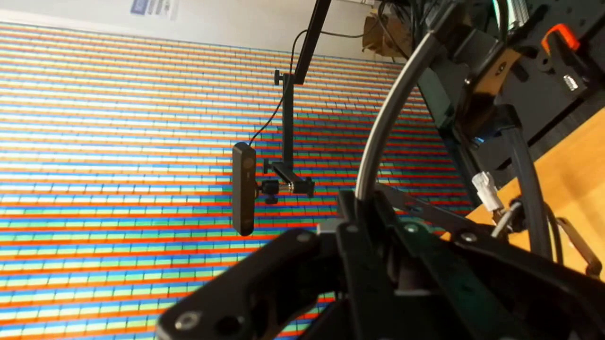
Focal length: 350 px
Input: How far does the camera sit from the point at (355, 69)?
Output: 1531mm
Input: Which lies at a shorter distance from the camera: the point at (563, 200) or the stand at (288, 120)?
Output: the point at (563, 200)
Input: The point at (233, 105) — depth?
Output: 1253mm
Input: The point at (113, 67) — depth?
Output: 1264mm
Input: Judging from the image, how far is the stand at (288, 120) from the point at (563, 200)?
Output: 615mm
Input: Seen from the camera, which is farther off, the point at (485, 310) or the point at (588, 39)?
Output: the point at (588, 39)
